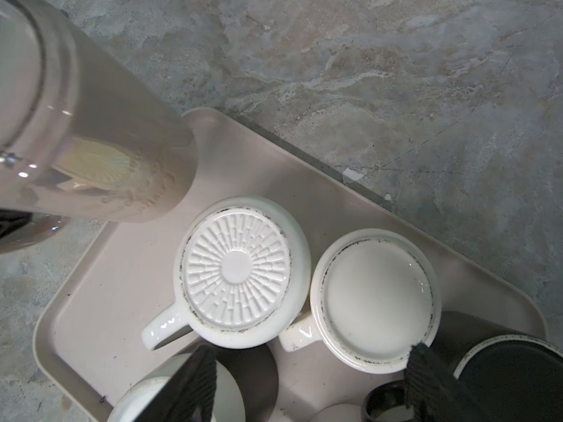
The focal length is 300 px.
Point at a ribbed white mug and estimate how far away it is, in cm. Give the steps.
Location: (237, 271)
Endpoints: (175, 259), (297, 313)
Size in pixels = √((297 − 175)² + (313 − 259)²) = 133 px
Real size ≈ 8.5 cm
Distance = focal length × real size ÷ size in pixels = 300 × 8.5 ÷ 133 = 19.2 cm
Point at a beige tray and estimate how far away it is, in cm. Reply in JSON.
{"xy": [114, 289], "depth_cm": 28.1}
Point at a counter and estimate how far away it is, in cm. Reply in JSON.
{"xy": [424, 69], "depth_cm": 31.0}
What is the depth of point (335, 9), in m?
0.337
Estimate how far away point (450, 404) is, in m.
0.068
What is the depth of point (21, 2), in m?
0.129
